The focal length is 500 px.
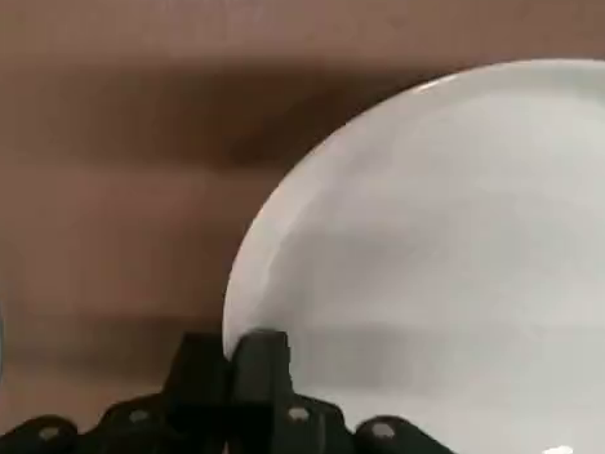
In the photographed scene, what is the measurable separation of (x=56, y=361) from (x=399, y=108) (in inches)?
5.84

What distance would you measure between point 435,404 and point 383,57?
120 millimetres

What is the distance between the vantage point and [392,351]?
17.5 cm

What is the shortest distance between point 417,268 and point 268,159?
0.06 m

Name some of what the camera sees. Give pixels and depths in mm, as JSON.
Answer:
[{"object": "white plate", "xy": [470, 274], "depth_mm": 165}]

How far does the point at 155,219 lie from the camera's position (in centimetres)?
16.0

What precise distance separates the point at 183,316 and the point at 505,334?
0.11 metres

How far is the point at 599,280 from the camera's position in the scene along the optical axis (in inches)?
6.51

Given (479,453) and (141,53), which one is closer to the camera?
(141,53)

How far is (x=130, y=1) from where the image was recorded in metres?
0.14

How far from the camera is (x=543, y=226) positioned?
0.519 feet

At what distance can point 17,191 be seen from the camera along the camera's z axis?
0.510ft

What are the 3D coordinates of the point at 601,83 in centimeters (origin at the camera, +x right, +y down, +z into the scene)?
(7.7, -3.7, 13.2)

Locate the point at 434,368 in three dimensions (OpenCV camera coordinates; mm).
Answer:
(45, 49, 178)

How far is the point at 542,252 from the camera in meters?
0.16

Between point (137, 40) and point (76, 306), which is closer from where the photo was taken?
point (137, 40)

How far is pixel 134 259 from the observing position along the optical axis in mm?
165

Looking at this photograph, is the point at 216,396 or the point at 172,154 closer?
the point at 216,396
